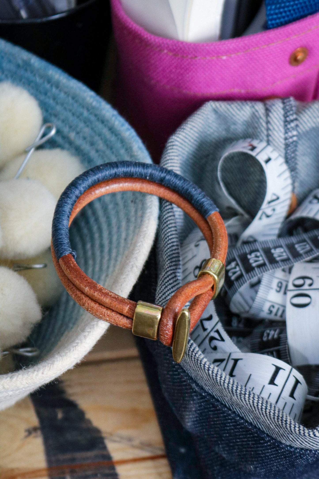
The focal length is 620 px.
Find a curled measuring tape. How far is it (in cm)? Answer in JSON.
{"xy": [231, 354], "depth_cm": 27.6}
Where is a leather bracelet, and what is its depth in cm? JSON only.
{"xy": [114, 303], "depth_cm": 23.4}
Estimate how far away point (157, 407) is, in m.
0.328
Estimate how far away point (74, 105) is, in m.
0.326
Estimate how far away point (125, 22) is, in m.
0.324
